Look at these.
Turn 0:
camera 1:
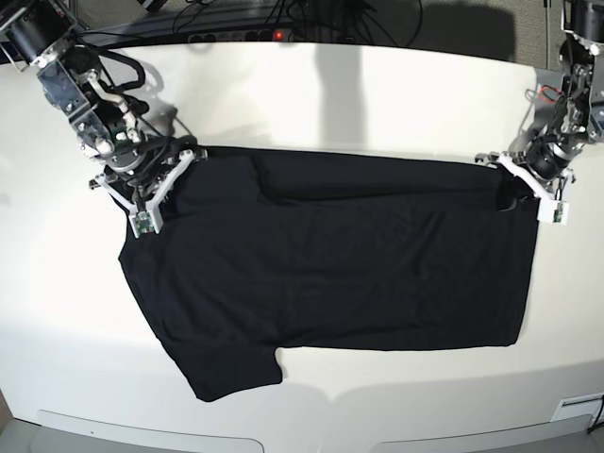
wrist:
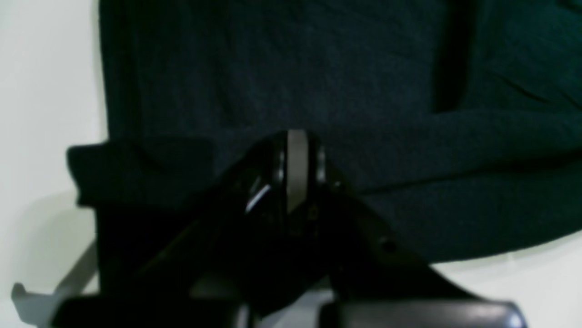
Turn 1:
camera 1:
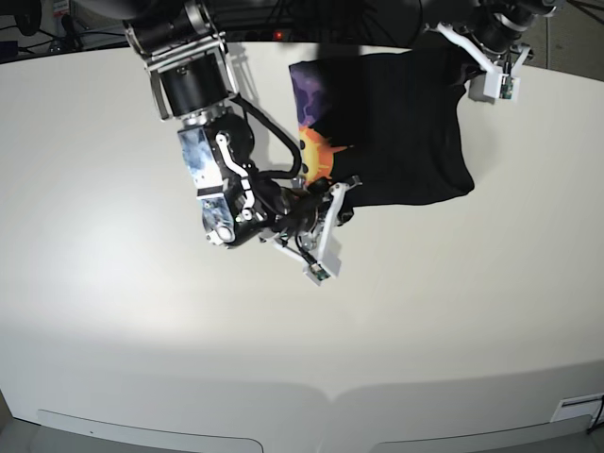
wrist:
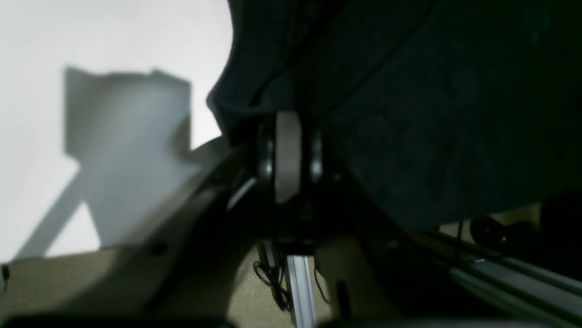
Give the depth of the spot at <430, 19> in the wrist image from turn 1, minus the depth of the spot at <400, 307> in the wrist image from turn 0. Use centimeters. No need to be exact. 13 centimeters
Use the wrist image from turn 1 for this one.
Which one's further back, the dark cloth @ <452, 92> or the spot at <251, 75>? The dark cloth @ <452, 92>
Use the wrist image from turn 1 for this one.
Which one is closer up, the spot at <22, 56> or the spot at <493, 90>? The spot at <22, 56>
